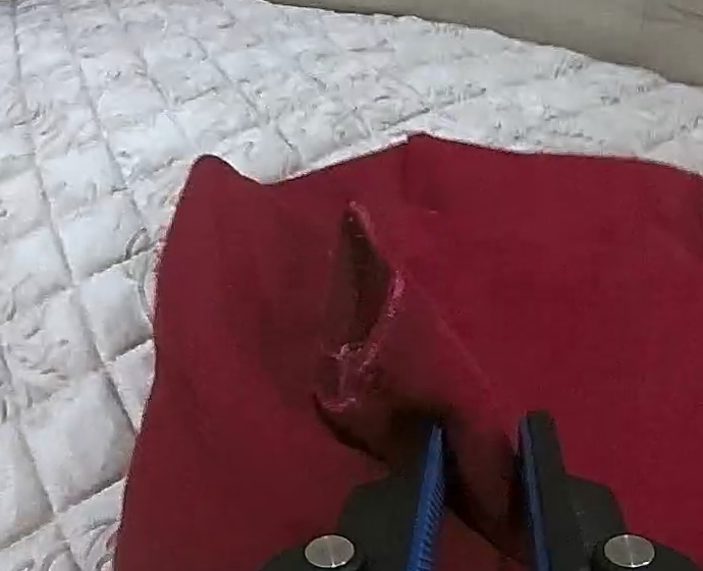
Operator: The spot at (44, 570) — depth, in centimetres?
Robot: 13.6 centimetres.
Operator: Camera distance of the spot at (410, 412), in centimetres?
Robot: 12.1 centimetres.
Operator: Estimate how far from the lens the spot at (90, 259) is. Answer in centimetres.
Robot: 20.3 centimetres.
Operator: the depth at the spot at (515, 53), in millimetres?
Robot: 303 millimetres.
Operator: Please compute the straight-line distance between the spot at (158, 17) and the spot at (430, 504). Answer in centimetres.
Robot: 32.5 centimetres.
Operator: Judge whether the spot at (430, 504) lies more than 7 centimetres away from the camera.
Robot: Yes.
